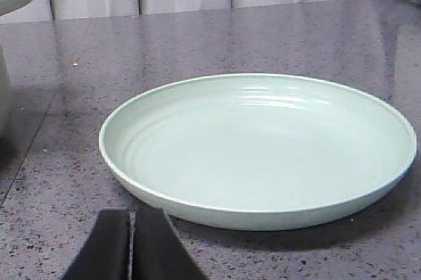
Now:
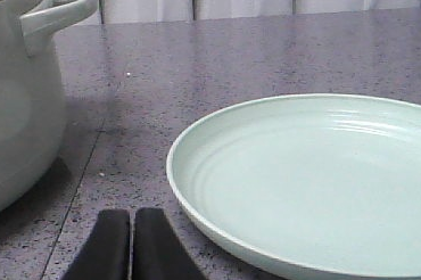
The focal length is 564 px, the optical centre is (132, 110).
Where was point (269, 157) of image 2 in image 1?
[193, 130]
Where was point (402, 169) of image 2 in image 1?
[305, 134]
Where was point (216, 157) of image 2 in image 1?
[147, 131]
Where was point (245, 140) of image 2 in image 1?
[173, 116]
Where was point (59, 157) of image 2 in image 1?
[5, 137]
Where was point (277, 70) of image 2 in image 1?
[210, 57]
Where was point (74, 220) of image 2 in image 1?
[18, 189]
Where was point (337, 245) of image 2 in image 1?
[242, 196]
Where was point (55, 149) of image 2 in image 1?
out of view
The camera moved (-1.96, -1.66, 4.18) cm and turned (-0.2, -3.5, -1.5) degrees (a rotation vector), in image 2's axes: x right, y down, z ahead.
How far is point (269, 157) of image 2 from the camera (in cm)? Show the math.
Match in image 1: (193, 130)
Lens distortion: small
Corrected for the turn = (193, 130) rotated by (0.2, 3.5, 1.5) degrees = (228, 130)
Disparity in x = 228 - 269 = -41 px
Pixels from centre = 228 - 132 = 96 px
Depth = (focal length × move right - pixels from centre × move ahead) / disparity = (564 × (-1.96) - 96 × 4.18) / (-41) = (-1105.44 - 401.28) / (-41) = -1506.72 / (-41) = 36.7 cm
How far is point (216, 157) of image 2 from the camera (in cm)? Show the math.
Match in image 1: (147, 131)
Lens distortion: small
Corrected for the turn = (147, 131) rotated by (0.2, 3.5, 1.5) degrees = (181, 130)
Disparity in x = 181 - 216 = -35 px
Pixels from centre = 181 - 132 = 49 px
Depth = (focal length × move right - pixels from centre × move ahead) / disparity = (564 × (-1.96) - 49 × 4.18) / (-35) = (-1105.44 - 204.82) / (-35) = -1310.26 / (-35) = 37.4 cm
